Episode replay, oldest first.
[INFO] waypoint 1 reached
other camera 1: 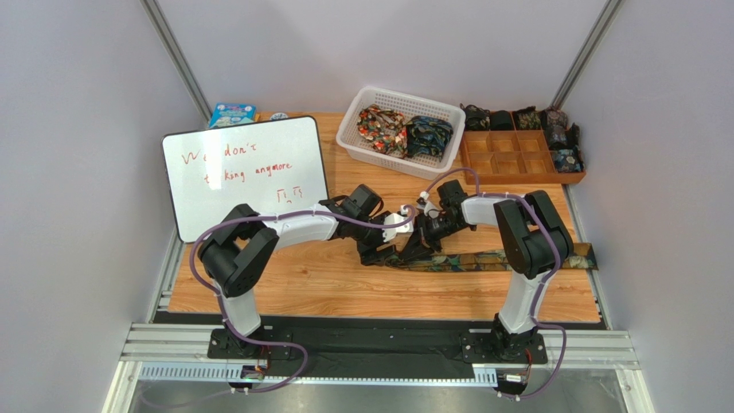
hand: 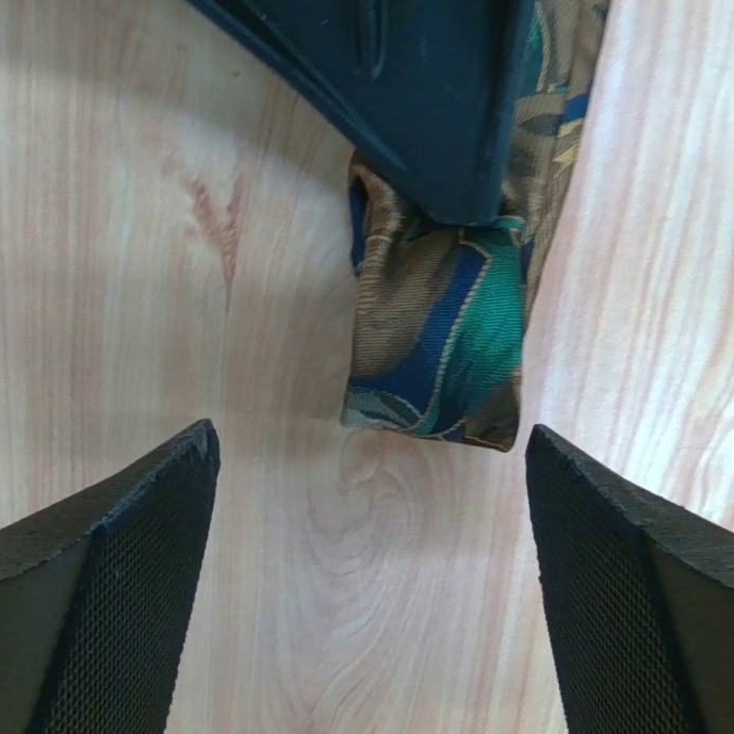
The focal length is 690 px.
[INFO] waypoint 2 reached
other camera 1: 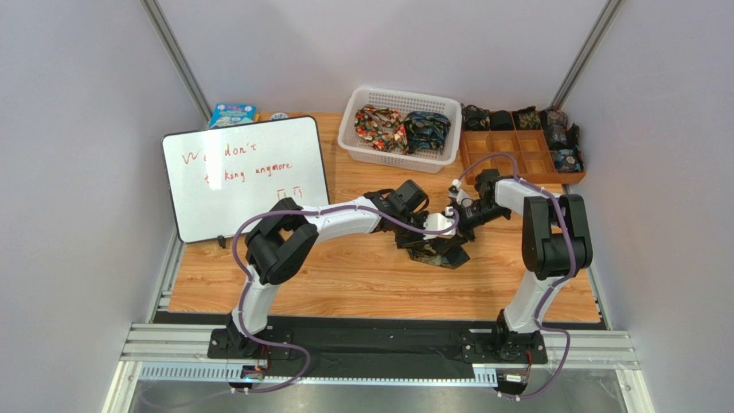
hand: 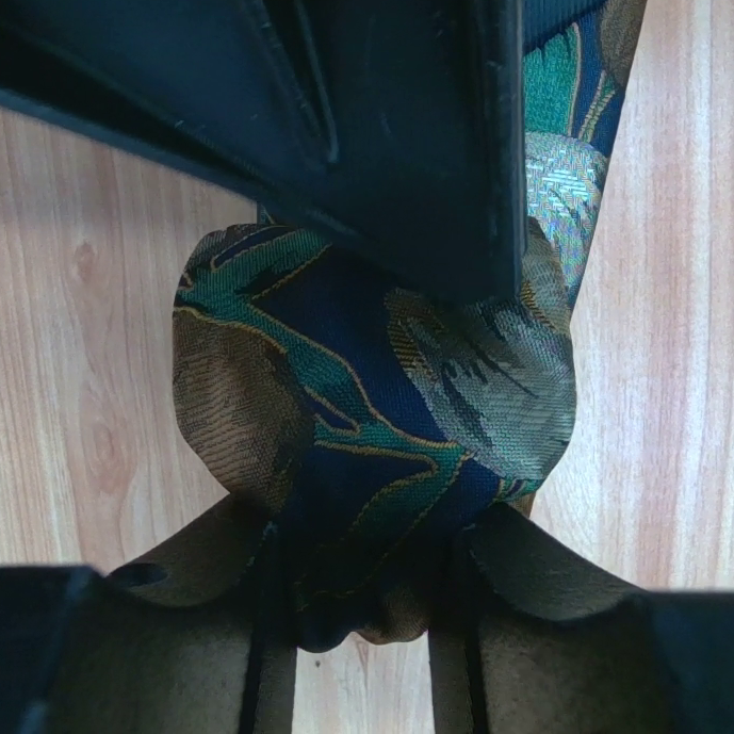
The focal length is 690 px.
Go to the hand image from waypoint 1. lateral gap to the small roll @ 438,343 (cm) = 1.3 right
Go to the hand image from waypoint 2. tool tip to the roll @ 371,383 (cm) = 5.6
